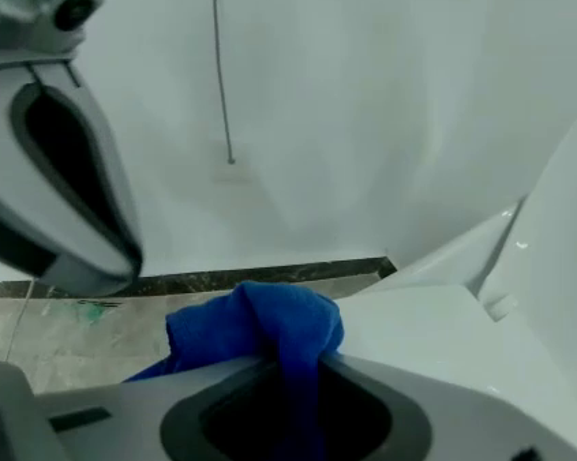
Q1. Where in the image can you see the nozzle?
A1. Not in the image.

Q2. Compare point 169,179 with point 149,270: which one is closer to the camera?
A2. point 169,179

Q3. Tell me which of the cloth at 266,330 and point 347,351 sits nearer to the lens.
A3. cloth at 266,330

